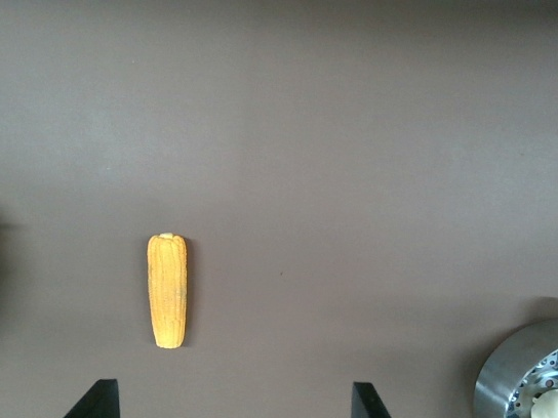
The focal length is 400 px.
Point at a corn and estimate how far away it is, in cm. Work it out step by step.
Position in the image: (165, 251)
Opposite edges: (166, 234), (166, 347)
Size in pixels = 347 - 234 = 113 px
Actual size ≈ 15.4 cm
Distance from the camera = focal length · actual size / size in pixels = 400 · 15.4 / 113 = 54.5 cm
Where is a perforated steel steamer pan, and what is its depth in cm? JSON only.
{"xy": [542, 359], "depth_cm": 48.1}
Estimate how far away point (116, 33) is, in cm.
52.5
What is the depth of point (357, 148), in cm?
53.1
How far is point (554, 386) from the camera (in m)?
0.54
